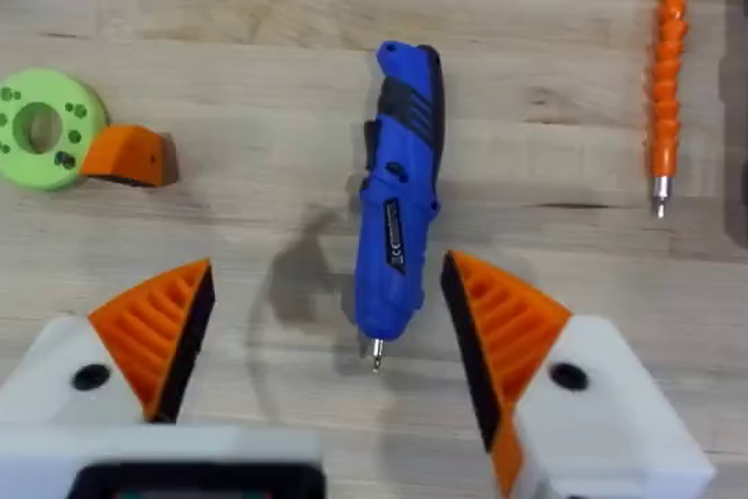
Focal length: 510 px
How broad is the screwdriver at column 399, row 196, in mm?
Approx. 55 millimetres.
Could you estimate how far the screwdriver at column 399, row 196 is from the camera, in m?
Approx. 0.338 metres.
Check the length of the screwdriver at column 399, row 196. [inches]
Approx. 7.9 inches.
